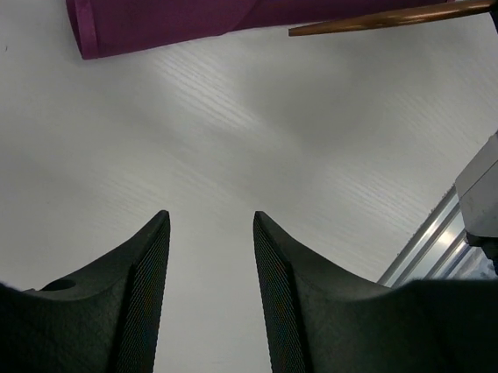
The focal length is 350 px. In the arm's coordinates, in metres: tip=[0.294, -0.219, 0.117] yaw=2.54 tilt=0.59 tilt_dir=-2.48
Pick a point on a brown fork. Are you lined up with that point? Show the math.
Brown fork: pixel (461, 9)
Where the gripper would land: (181, 159)
Offset right in the picture ≈ 0.140 m
Offset up in the picture ≈ 0.093 m
Picture right, in the arm's axes = (cos(yaw), sin(yaw)) = (cos(2.54), sin(2.54)) = (-0.824, 0.566)
Picture up, in the arm's axes = (-sin(yaw), cos(yaw)) = (-0.566, -0.824)
Move = offset right × picture right + offset up × picture up = 0.140 × (-0.824, 0.566) + 0.093 × (-0.566, -0.824) = (-0.168, 0.003) m
Target = tip + move = (0.294, -0.219) + (-0.168, 0.003) = (0.126, -0.216) m
Length of the move = √((-0.168)² + 0.003²) = 0.168 m
Lined up (within 0.02 m)? 0.168 ≥ 0.02, so no
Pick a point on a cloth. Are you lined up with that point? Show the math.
Cloth: pixel (124, 9)
Where the gripper would land: (181, 159)
Offset right in the picture ≈ -0.032 m
Offset up in the picture ≈ 0.093 m
Picture right, in the arm's axes = (cos(yaw), sin(yaw)) = (cos(2.54), sin(2.54)) = (-0.824, 0.566)
Picture up, in the arm's axes = (-sin(yaw), cos(yaw)) = (-0.566, -0.824)
Move = offset right × picture right + offset up × picture up = -0.032 × (-0.824, 0.566) + 0.093 × (-0.566, -0.824) = (-0.026, -0.095) m
Target = tip + move = (0.294, -0.219) + (-0.026, -0.095) = (0.268, -0.314) m
Length of the move = √((-0.026)² + (-0.095)²) = 0.098 m
Lined up (within 0.02 m)? 0.098 ≥ 0.02, so no
